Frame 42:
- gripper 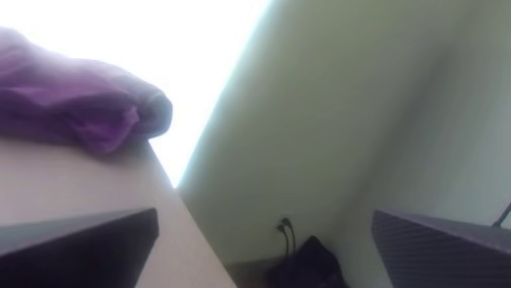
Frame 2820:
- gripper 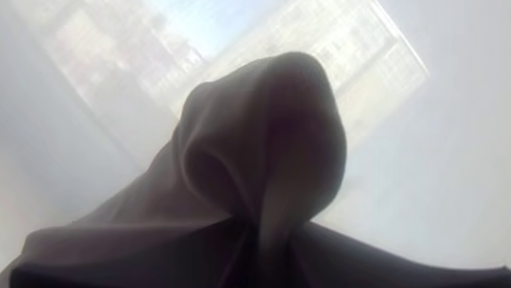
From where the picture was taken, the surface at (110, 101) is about 33.7 centimetres away.
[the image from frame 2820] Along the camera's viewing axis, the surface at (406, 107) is 37.5 centimetres out.
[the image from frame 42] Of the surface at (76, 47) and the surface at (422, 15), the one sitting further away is the surface at (422, 15).
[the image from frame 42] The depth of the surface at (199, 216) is 108.7 centimetres.
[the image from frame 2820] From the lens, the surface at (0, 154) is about 32.0 centimetres away.
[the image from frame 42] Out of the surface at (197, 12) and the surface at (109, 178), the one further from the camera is the surface at (197, 12).
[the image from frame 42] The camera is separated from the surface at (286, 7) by 81.6 centimetres.
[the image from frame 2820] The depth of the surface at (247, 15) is 34.5 centimetres.
